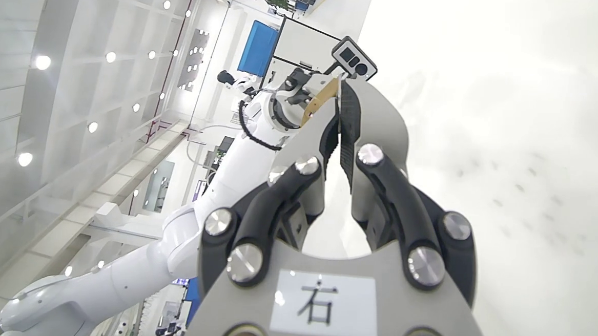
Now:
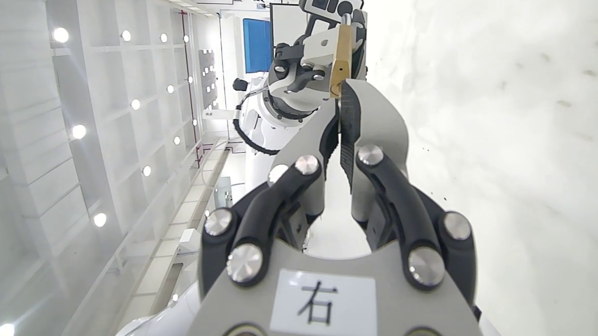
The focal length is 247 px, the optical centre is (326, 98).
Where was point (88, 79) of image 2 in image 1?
[75, 15]
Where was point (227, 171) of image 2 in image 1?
[174, 157]
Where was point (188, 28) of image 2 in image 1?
[194, 5]
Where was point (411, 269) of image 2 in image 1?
on the gripper
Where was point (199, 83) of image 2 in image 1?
[183, 60]
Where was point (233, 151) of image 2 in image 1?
[189, 138]
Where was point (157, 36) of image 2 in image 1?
[161, 0]
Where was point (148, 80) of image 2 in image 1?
[134, 38]
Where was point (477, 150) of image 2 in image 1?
hidden
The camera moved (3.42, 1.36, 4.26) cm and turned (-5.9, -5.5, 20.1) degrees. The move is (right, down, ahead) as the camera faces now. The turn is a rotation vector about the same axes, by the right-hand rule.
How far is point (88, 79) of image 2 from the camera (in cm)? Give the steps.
Match in image 1: (75, 15)
Lens distortion: too large to triangulate
Depth ~ 296.2 cm
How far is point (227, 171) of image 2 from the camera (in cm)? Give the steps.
Match in image 1: (174, 157)
Lens distortion: small
Corrected for the turn = (174, 157) rotated by (5.9, 5.5, -20.1) degrees = (231, 170)
Disparity in x = 231 - 227 = 4 px, too small to triangulate
Depth ~ 539.9 cm
